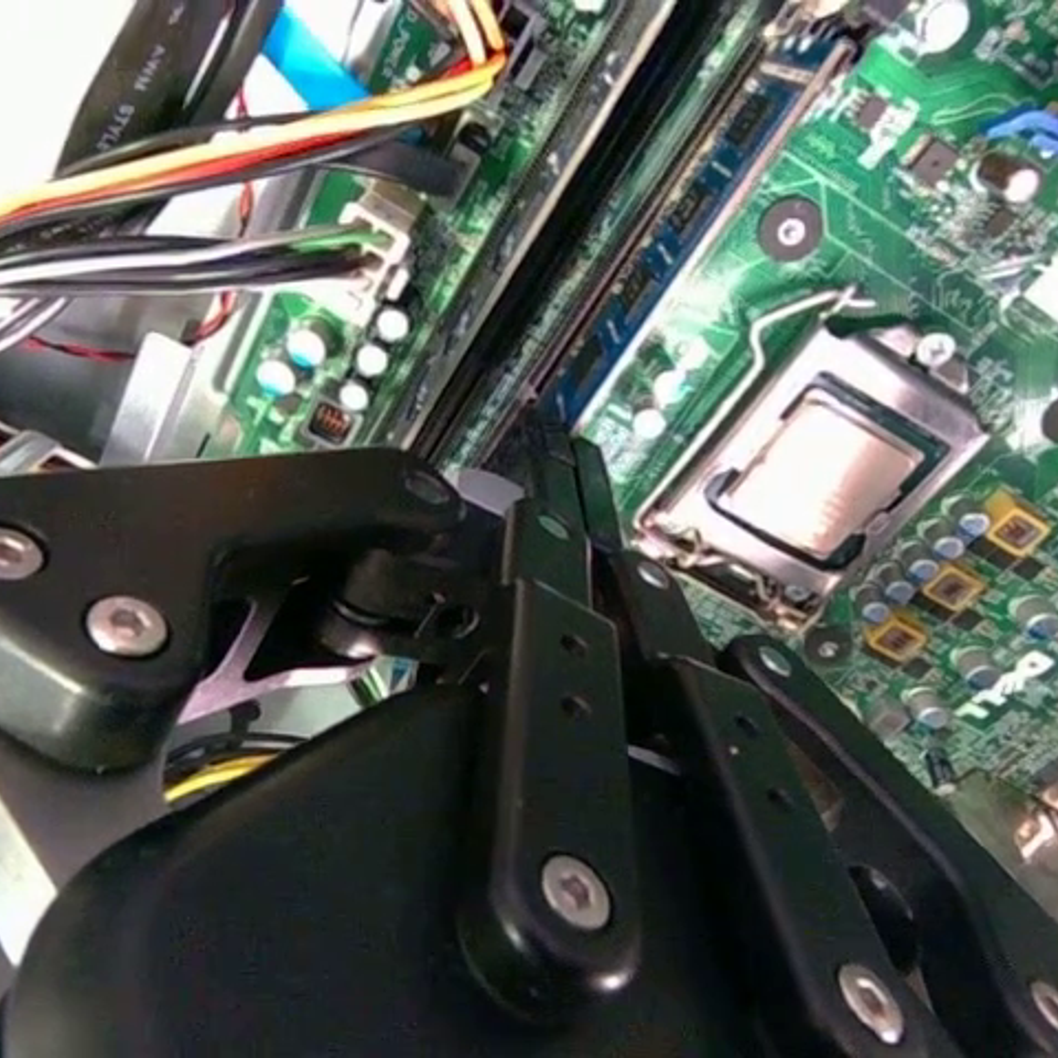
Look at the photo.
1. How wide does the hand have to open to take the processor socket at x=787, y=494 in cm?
6.5
